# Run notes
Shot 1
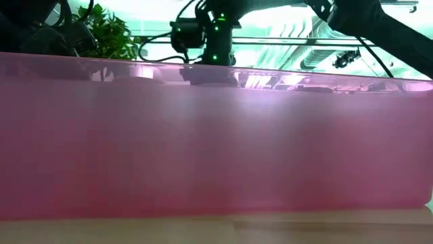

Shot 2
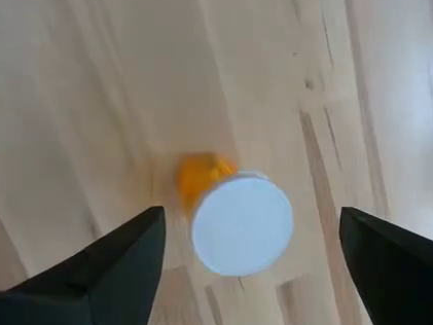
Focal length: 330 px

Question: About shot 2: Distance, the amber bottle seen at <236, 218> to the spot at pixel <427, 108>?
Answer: 18.3 centimetres

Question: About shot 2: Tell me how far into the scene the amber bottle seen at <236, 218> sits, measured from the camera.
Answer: 13.7 centimetres

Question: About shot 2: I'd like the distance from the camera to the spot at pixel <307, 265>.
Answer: 23.6 centimetres

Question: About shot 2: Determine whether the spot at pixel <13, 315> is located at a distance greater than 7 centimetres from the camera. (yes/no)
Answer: no

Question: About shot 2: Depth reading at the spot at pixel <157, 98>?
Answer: 18.2 centimetres

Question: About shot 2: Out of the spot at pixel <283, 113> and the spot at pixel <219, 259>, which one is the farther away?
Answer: the spot at pixel <283, 113>

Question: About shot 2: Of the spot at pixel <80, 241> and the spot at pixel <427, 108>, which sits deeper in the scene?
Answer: the spot at pixel <427, 108>

